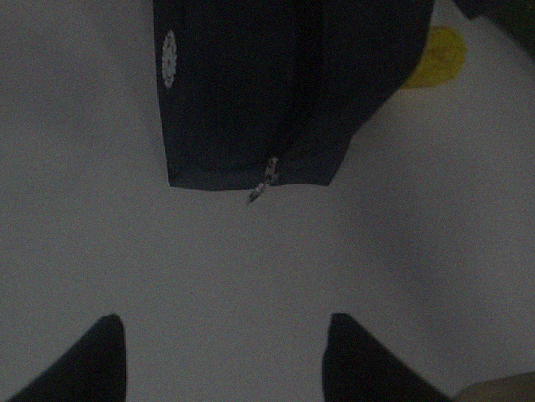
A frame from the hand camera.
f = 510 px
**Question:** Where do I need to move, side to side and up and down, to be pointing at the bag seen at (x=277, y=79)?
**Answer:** Right 2.9 cm, then up 4.7 cm

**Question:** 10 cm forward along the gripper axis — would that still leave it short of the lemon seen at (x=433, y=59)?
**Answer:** Yes

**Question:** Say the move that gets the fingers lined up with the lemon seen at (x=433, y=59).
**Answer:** Right 16.3 cm, then up 4.7 cm

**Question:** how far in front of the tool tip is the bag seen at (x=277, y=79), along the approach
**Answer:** 18.2 cm

